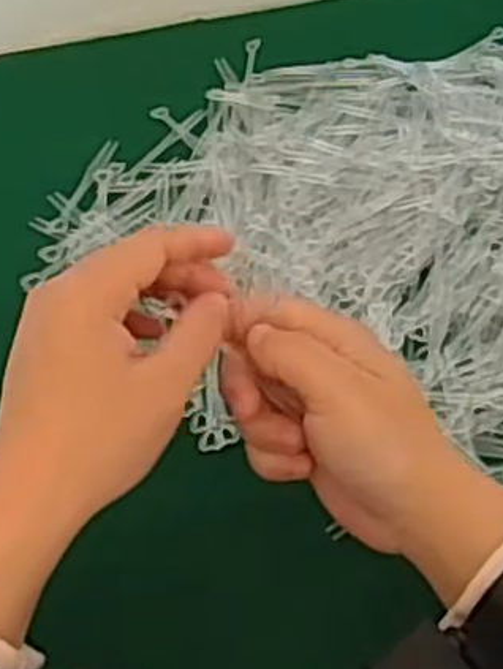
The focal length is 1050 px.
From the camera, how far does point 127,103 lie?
2.288ft

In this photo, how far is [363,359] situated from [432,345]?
0.13 meters

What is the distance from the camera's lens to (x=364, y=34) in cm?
72.6

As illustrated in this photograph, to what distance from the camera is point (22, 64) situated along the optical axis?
2.467ft

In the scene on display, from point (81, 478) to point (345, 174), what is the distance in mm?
292

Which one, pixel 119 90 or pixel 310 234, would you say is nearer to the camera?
pixel 310 234

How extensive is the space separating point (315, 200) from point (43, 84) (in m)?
0.24

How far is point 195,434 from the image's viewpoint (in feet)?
1.71

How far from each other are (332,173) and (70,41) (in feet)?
0.86

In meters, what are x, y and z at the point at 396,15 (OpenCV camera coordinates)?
(0.105, -0.233, 0.741)

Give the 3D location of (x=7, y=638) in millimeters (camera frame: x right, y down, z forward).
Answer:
(-79, 99, 371)

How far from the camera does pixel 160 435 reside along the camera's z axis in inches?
15.57

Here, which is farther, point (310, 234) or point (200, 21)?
point (200, 21)

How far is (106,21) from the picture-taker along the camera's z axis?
2.493ft

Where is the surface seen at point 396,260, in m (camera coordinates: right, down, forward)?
(0.080, -0.041, 0.572)

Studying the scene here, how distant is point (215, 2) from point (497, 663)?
0.54 metres

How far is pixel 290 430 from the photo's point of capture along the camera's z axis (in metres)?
0.44

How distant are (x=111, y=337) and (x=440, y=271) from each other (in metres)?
0.24

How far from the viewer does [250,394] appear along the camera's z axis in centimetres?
43.3

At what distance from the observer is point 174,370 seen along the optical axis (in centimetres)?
39.5
